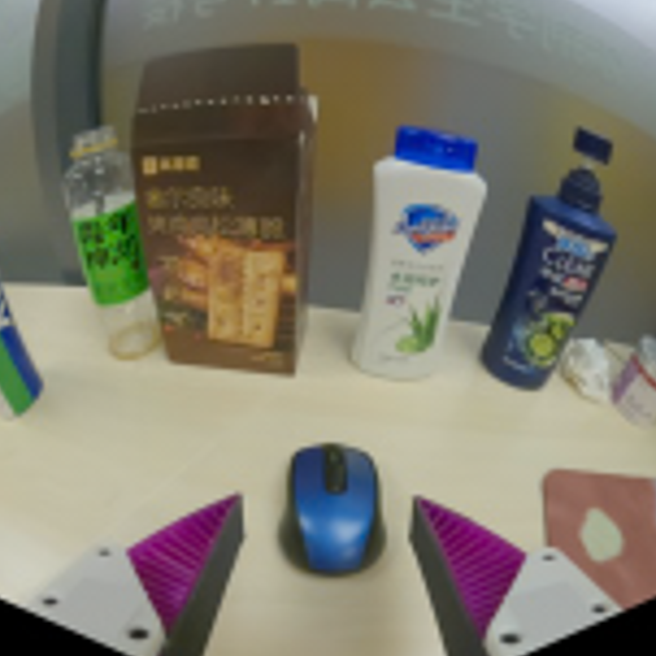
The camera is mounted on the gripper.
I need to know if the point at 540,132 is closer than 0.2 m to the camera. no
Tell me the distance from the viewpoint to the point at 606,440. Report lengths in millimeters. 272 mm
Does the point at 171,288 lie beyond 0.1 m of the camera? yes
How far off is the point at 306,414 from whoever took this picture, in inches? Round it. 11 in
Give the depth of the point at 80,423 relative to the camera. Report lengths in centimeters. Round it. 26 cm
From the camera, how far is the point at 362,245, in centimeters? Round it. 47 cm
